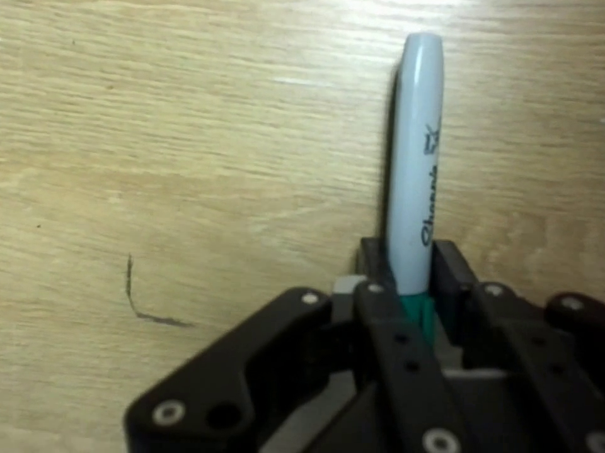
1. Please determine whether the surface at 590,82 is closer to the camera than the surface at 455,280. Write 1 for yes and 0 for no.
0
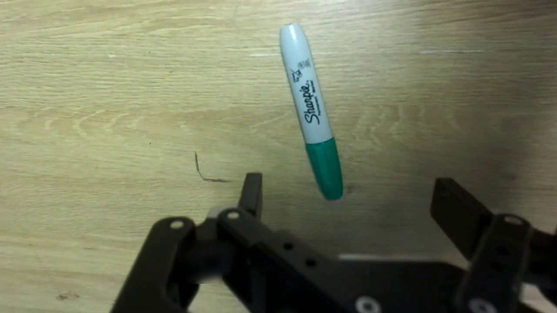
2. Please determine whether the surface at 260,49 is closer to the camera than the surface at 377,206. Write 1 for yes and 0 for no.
1
